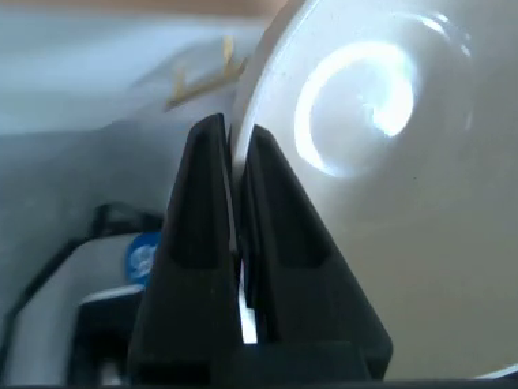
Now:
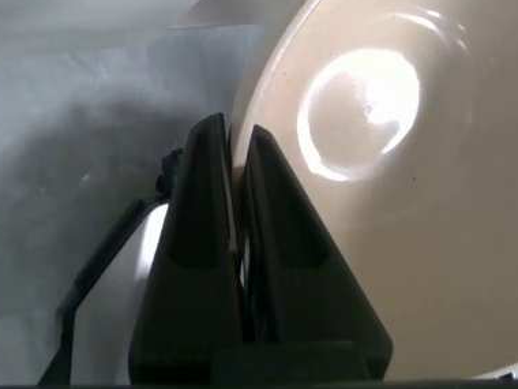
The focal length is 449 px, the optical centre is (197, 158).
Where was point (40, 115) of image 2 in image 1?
[7, 170]
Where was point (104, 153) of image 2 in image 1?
[56, 203]
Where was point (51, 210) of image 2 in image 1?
[8, 247]
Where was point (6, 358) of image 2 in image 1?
out of view
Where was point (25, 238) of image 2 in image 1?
out of view
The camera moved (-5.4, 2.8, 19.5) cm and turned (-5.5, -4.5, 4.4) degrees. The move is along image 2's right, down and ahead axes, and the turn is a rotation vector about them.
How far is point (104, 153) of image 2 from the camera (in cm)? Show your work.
In image 1: (56, 203)
Lens distortion: small
Corrected for the turn = (56, 203) rotated by (5.5, 4.5, -4.4) degrees = (97, 168)
Parallax in y = 168 − 153 = 15 px
Pixels from centre = 168 − 158 = 10 px
Depth = (focal length × move down − pixels from centre × move ahead) / parallax = (449 × 2.8 − 10 × 19.5) / 15 = (1257.2 − 195) / 15 = 1062.2 / 15 = 70.8 cm
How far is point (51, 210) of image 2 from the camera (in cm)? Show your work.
In image 1: (8, 247)
Lens distortion: small
Corrected for the turn = (8, 247) rotated by (5.5, 4.5, -4.4) degrees = (56, 213)
Parallax in x = 56 − 51 = 5 px, too small to triangulate
Depth by eye ≈ 68.5 cm
